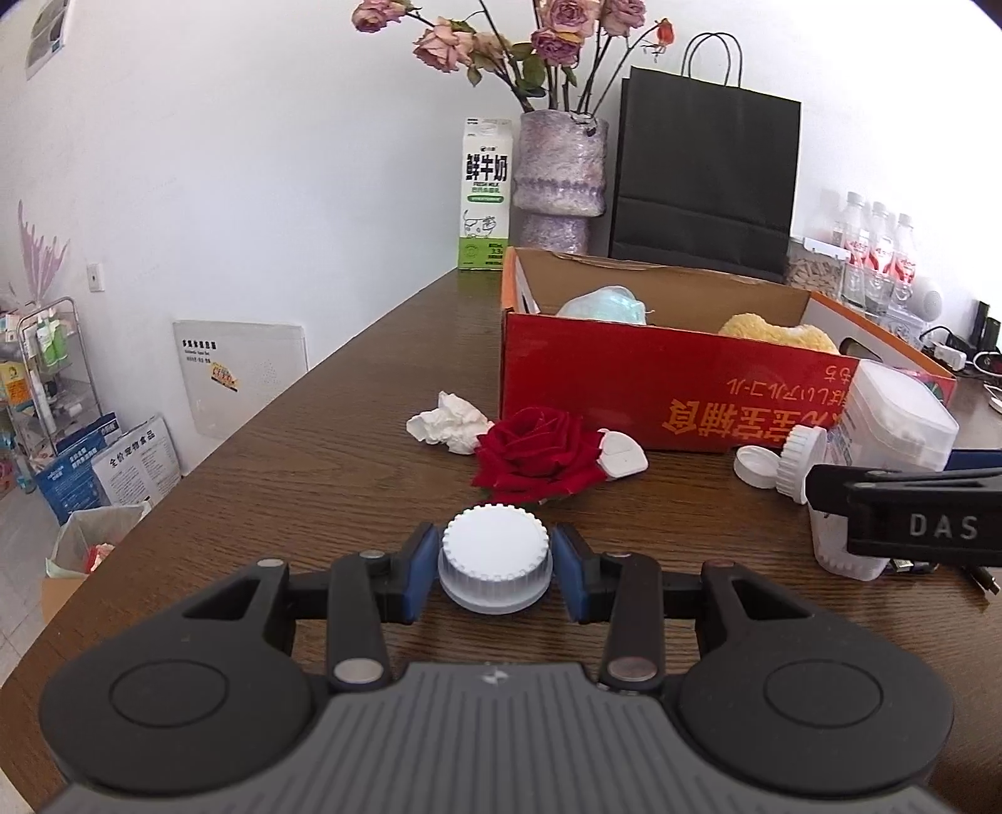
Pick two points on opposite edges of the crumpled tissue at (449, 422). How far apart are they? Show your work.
Physical span ~ 2.7 cm
Opposite edges: (435, 444), (464, 400)
Span in pixels = sqrt((464 - 435)**2 + (444 - 400)**2) = 53 px
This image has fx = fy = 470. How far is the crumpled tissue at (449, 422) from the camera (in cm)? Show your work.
Depth = focal length * physical span / span in pixels = 470 * 2.7 / 53 = 23.9 cm
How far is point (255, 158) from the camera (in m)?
0.733
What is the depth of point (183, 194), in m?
0.790
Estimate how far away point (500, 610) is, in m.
0.139
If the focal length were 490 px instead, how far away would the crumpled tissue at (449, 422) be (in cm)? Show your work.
Depth = focal length * physical span / span in pixels = 490 * 2.7 / 53 = 25.0 cm
